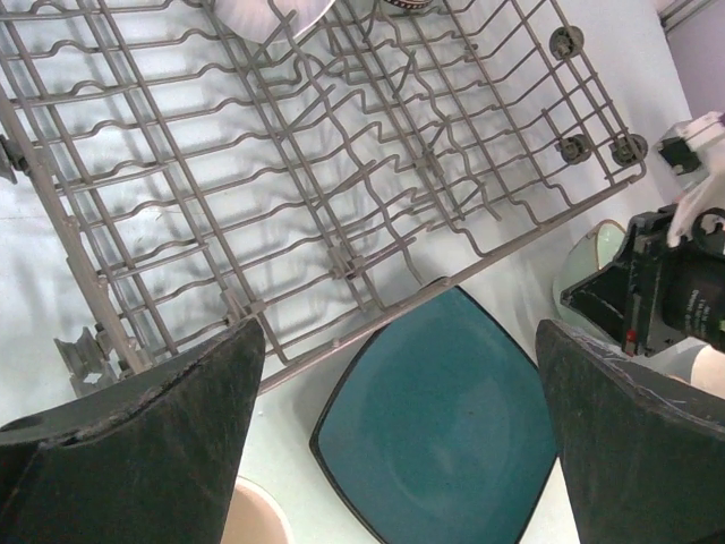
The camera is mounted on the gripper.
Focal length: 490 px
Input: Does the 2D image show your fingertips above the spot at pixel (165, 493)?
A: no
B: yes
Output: B
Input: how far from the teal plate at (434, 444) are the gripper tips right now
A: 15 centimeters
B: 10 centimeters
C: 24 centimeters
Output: C
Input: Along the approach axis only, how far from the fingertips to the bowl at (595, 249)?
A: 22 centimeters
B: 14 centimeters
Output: A
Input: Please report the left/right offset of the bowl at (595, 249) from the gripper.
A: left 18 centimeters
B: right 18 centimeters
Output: B
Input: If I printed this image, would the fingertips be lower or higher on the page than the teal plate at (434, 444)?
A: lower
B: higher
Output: B
